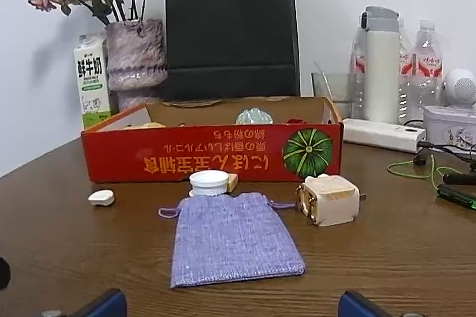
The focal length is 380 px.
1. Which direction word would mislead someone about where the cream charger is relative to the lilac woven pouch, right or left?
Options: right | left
left
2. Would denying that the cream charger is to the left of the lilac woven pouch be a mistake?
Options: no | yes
no
